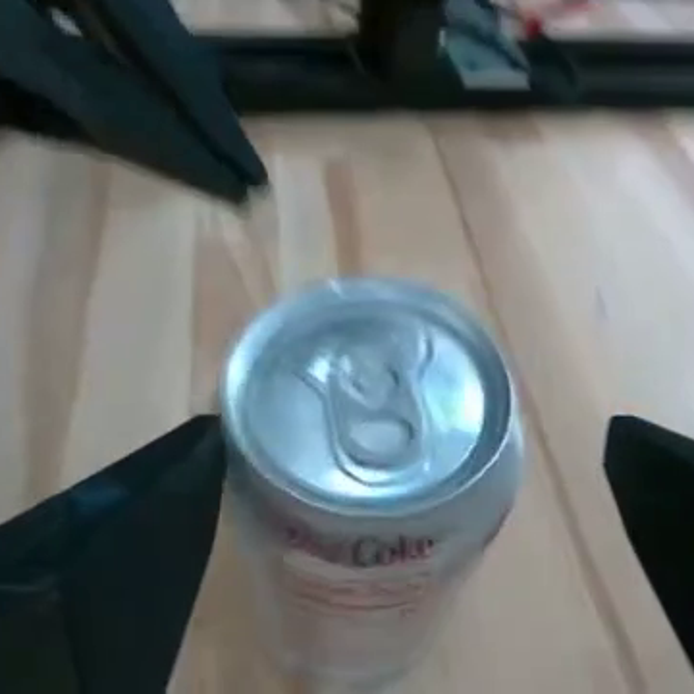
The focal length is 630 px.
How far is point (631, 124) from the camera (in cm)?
41.3
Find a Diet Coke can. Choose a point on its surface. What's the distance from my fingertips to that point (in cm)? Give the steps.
Where the fingertips would meet: at (432, 447), depth ≈ 10.9 cm
Diet Coke can: at (241, 455), depth ≈ 10.8 cm
Ahead = object depth − fingertip depth = 10.8 − 10.9 = -0.1 cm
Right of the fingertips ≈ -3.3 cm
Down from the fingertips ≈ 0.1 cm
Straight-line distance = √(ahead² + right² + down²) = √((-0.1)² + (-3.3)² + 0.1²) = 3.3 cm
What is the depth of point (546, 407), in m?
0.27
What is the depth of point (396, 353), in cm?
12.3
